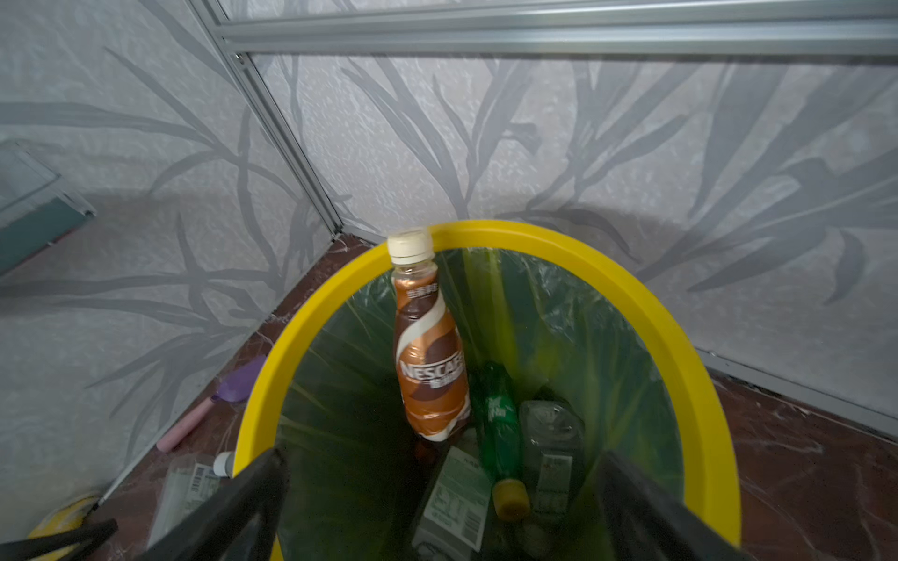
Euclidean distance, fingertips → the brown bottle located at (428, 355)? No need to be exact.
5in

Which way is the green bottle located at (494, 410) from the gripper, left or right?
right

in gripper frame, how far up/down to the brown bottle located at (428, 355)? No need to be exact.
2in down

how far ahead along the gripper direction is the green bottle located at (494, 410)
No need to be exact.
7in

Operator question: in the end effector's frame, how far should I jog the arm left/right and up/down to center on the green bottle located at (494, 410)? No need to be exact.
2in right, 7in down

